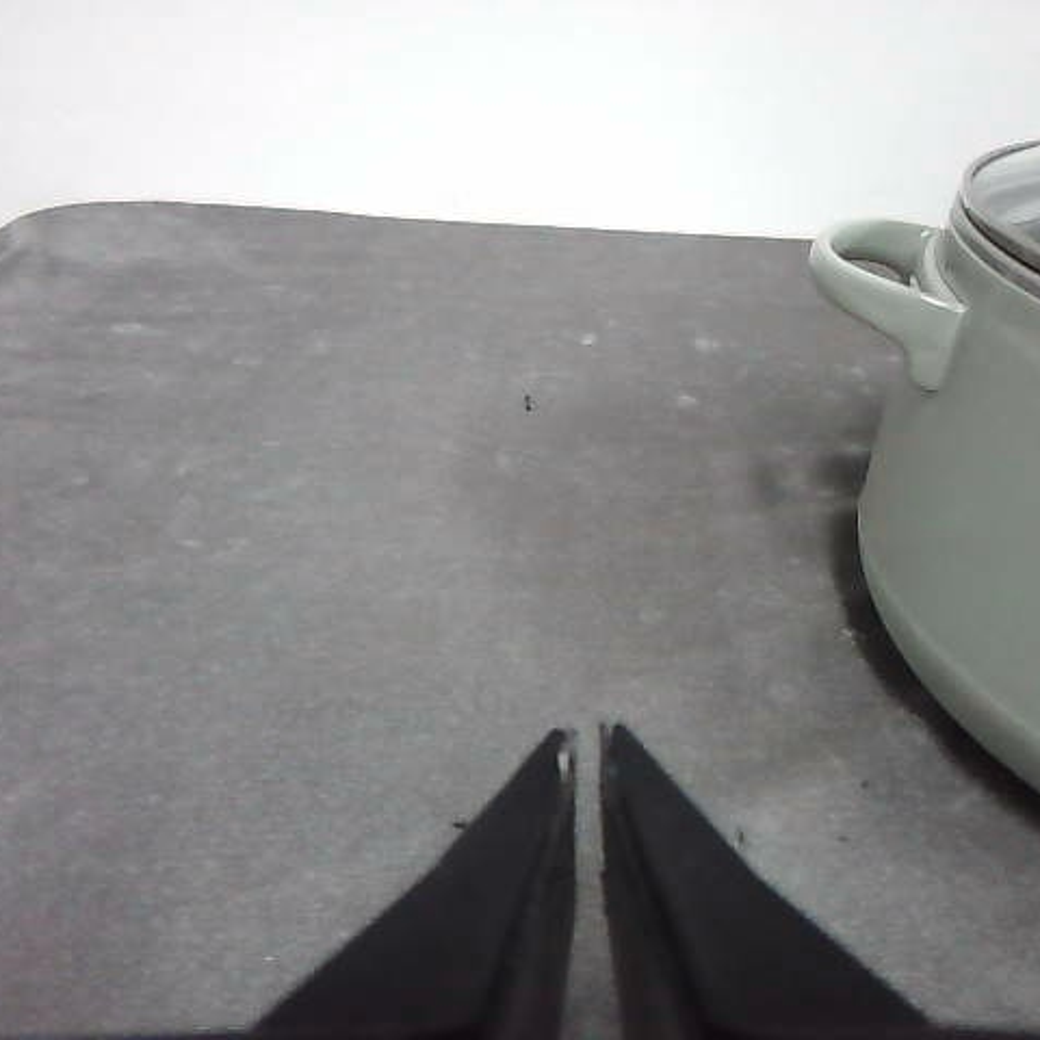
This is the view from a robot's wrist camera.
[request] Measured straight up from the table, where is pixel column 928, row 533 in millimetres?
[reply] 65 millimeters.
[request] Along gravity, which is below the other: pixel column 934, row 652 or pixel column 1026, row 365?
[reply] Pixel column 934, row 652.
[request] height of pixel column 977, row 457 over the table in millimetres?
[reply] 93 millimeters.
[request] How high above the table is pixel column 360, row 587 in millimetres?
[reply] 0 millimeters.
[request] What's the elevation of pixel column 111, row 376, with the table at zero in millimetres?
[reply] 0 millimeters.
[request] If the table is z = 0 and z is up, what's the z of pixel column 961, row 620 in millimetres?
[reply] 51 millimeters.
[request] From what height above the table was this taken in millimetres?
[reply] 210 millimeters.
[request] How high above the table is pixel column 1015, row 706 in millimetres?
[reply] 41 millimeters.
